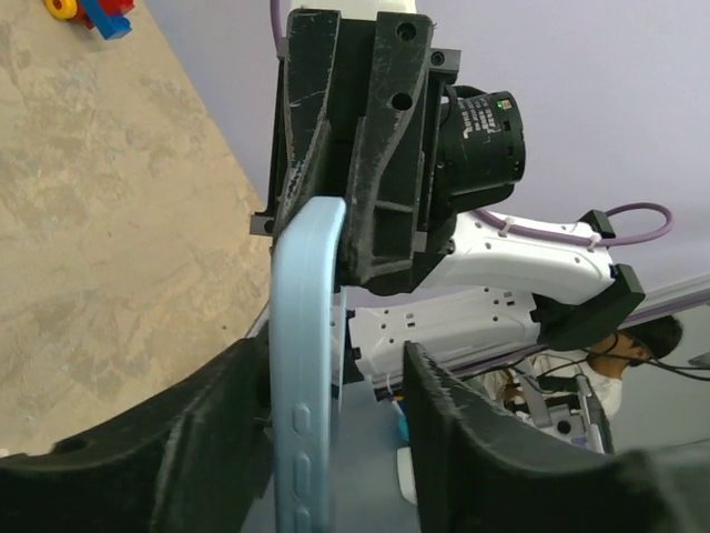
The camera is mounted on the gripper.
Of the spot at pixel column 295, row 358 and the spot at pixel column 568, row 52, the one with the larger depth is the spot at pixel column 568, row 52.
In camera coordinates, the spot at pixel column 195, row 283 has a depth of 0.560 meters.
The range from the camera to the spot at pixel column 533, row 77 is 0.654 meters.
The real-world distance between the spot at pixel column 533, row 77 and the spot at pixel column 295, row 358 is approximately 0.676 meters.
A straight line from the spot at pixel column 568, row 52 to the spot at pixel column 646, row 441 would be 2.980 meters long.
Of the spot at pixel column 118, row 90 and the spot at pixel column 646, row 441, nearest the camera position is the spot at pixel column 118, row 90.
